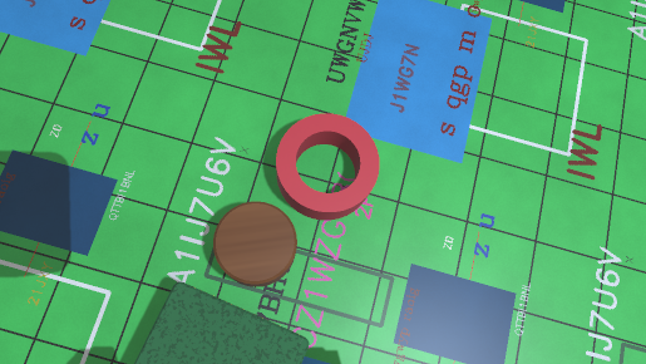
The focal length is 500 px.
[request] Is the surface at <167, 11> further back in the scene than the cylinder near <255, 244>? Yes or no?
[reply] yes
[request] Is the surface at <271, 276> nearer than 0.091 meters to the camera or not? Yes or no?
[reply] no
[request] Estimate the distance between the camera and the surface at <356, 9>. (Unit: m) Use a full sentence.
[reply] Seen from the camera, the surface at <356, 9> lies at a depth of 0.293 meters.
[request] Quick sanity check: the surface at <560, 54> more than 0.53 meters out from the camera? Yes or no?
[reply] no
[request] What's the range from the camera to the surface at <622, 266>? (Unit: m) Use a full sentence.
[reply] The surface at <622, 266> has a depth from the camera of 0.264 meters.
